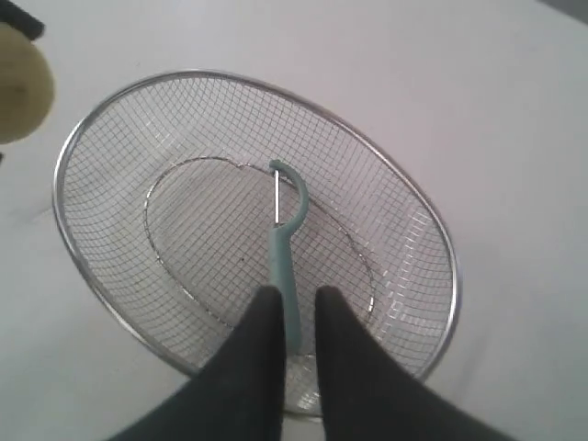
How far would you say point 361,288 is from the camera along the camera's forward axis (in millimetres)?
369

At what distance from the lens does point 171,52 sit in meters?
0.46

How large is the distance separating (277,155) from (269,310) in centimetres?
31.3

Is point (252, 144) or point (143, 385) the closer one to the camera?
point (143, 385)

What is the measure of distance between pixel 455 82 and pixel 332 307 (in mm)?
420

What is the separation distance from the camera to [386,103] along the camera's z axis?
450 mm

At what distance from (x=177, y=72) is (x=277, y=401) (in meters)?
0.32

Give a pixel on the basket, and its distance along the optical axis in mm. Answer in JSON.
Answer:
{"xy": [450, 266], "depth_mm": 312}

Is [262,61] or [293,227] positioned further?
[262,61]

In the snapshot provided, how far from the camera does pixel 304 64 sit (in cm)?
46.6

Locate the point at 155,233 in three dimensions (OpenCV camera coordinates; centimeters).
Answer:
(-11.6, 2.7, 38.2)

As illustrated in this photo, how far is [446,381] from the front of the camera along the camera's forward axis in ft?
1.13

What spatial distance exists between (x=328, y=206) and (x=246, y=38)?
0.21m

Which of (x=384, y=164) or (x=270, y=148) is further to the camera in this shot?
(x=270, y=148)

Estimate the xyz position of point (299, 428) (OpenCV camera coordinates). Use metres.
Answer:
(0.005, 0.163, 0.327)

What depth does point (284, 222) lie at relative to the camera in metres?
0.39

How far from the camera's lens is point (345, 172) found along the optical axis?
37.8 cm

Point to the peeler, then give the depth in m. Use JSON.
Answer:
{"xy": [282, 249], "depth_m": 0.363}

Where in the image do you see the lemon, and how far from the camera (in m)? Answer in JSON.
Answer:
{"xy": [18, 83], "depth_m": 0.189}

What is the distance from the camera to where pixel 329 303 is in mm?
105
